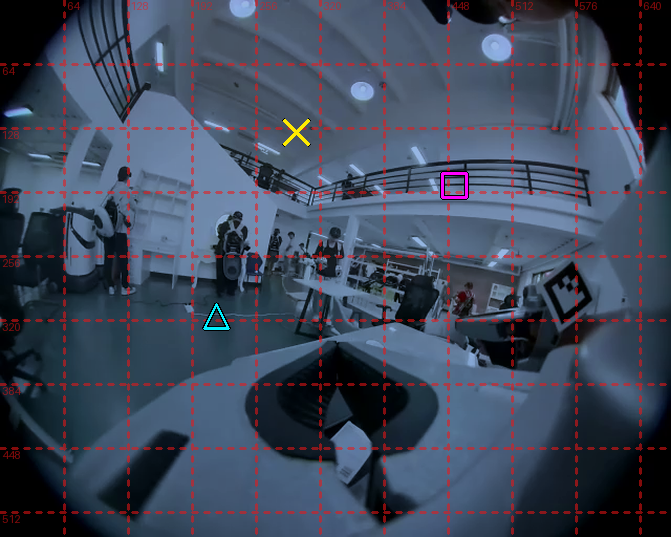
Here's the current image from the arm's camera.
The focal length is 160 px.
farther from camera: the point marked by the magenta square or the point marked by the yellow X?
The point marked by the yellow X
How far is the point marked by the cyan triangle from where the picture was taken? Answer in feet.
6.1 feet
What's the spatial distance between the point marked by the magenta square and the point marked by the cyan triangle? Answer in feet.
15.8 feet
